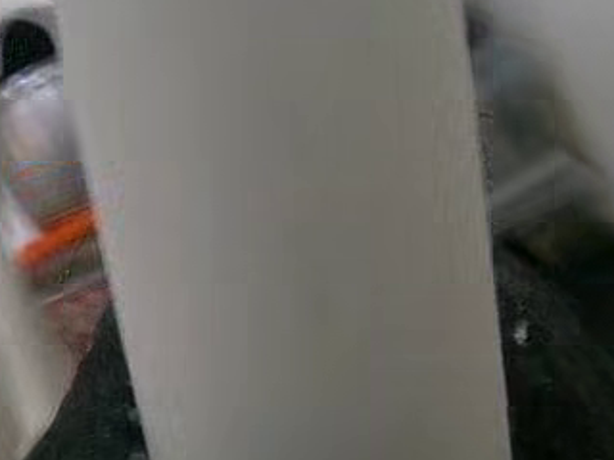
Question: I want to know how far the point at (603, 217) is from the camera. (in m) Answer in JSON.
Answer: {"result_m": 0.879}

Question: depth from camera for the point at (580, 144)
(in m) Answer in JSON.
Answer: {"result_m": 0.863}

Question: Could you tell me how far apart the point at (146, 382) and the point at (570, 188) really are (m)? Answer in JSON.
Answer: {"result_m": 0.867}

